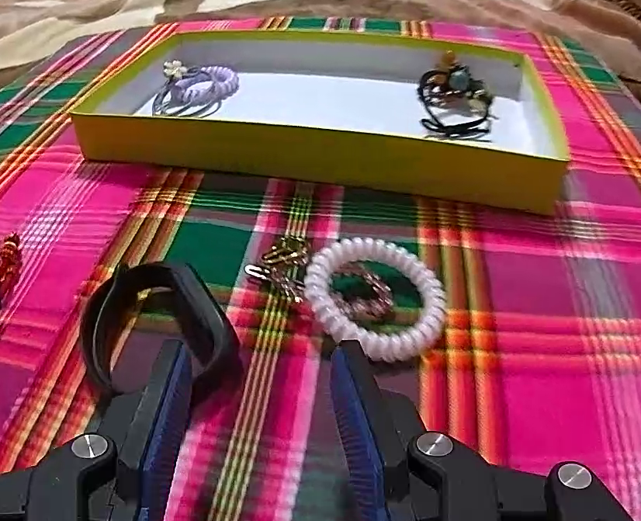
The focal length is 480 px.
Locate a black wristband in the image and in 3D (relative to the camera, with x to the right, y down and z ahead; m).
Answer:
[155,324], at (-0.065, 0.026, 0.181)

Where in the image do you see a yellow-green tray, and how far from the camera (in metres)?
(323, 160), 0.233 metres

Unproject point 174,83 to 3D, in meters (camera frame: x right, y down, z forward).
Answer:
(-0.104, -0.128, 0.317)

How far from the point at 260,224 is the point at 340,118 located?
0.11 metres

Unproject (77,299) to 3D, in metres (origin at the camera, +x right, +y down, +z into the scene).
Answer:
(-0.105, 0.018, 0.189)

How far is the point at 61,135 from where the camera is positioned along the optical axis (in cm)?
29.8

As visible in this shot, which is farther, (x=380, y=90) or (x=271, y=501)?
(x=380, y=90)

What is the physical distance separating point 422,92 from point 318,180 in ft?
0.36

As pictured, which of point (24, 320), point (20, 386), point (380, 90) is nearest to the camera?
point (20, 386)

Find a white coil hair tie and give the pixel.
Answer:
(374,307)

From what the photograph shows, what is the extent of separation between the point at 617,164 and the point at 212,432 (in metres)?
0.28

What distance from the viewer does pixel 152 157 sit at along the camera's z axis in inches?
10.08

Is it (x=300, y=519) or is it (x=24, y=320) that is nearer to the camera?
(x=300, y=519)

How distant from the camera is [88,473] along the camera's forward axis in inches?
2.66

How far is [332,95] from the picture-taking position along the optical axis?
0.32 meters

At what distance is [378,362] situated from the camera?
0.558 feet

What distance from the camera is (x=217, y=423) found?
15.1 centimetres

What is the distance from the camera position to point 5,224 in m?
0.23

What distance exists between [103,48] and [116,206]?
304 mm

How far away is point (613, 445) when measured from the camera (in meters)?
0.14
